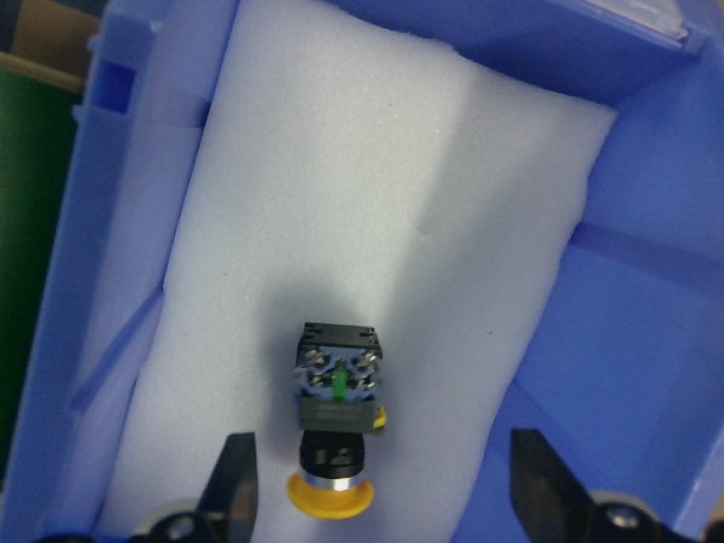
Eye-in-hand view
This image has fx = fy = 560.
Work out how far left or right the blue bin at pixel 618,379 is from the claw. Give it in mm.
93 mm right
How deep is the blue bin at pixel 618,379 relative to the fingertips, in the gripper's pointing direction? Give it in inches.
2.1 in
